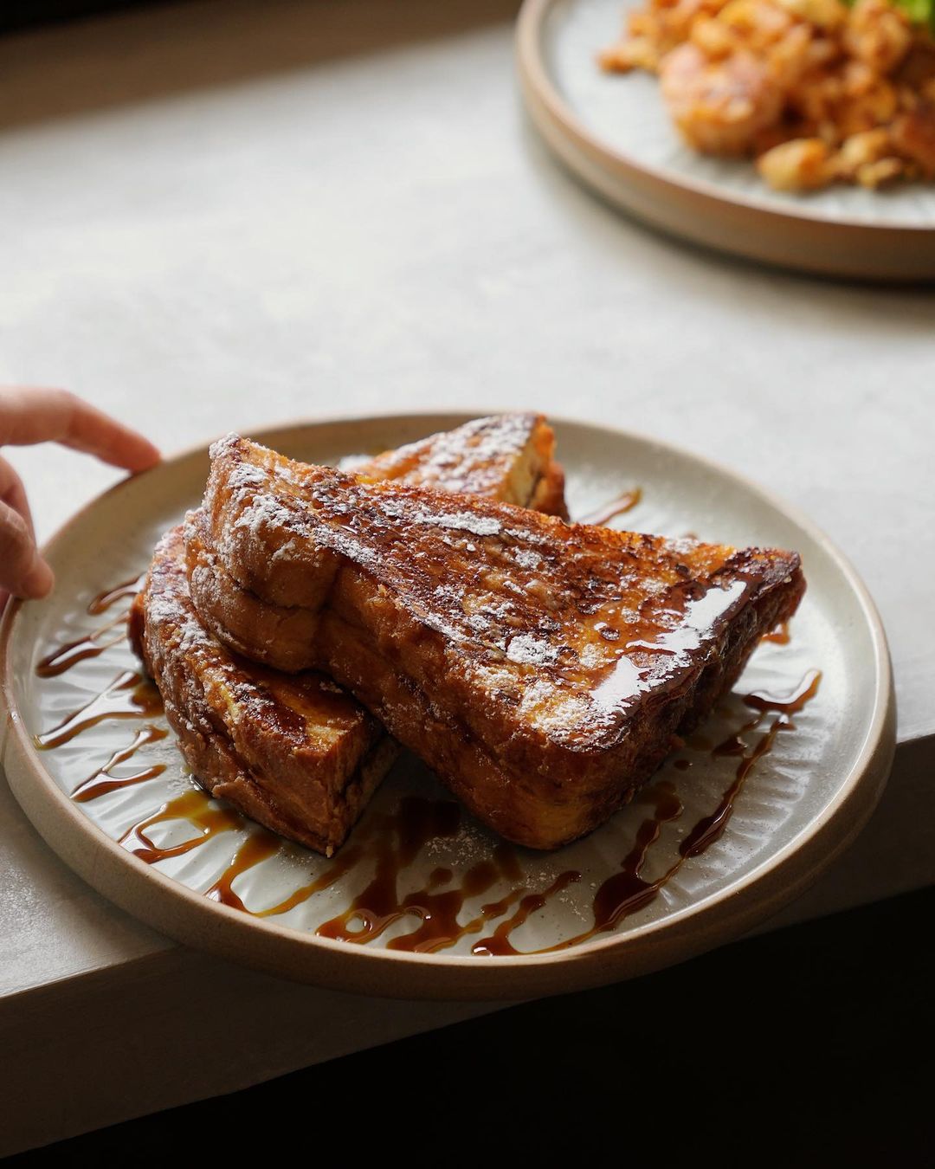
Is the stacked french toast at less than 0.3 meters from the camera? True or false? False
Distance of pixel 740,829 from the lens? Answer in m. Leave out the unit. 0.521
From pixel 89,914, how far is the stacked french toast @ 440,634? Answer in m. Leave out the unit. 0.115
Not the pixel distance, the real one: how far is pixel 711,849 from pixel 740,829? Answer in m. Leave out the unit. 0.011
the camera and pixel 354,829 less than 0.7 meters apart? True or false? True
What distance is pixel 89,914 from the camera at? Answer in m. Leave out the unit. 0.516
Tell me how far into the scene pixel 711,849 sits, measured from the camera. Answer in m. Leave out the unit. 0.516
